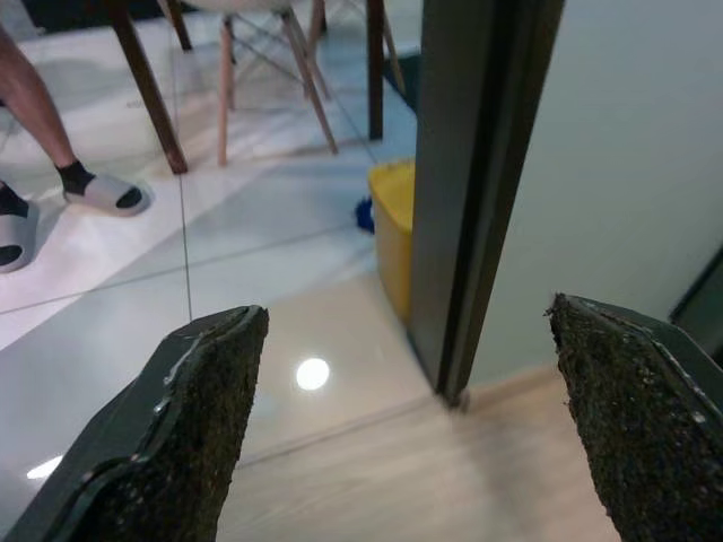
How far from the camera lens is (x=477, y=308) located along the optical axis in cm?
61.0

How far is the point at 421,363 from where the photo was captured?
899 mm

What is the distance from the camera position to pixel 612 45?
15.40 inches

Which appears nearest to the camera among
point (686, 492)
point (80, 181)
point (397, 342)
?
point (686, 492)

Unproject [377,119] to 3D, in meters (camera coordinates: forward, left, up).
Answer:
(1.380, -0.038, 0.453)

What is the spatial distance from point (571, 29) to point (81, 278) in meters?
1.097

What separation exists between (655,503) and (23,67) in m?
1.355

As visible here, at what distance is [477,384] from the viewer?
0.829 m

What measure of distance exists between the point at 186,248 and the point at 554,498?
940 millimetres

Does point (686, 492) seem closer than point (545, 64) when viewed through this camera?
Yes

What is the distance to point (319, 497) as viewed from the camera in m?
0.778

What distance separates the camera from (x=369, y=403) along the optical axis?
869mm

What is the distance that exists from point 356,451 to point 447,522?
0.622ft

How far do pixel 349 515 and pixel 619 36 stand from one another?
752 mm

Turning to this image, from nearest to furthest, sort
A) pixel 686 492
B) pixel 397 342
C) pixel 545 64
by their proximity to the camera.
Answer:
pixel 686 492 → pixel 545 64 → pixel 397 342

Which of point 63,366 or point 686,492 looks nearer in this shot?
point 686,492

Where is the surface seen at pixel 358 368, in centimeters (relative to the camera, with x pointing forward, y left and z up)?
(91.2, 1.3, -19.3)

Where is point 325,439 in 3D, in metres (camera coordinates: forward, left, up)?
(0.832, 0.071, -0.305)

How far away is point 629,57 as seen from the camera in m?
0.406

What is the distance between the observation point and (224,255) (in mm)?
1108

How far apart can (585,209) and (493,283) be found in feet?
0.457

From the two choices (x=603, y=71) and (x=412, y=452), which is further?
(x=412, y=452)

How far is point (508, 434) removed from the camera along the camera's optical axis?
2.752 feet
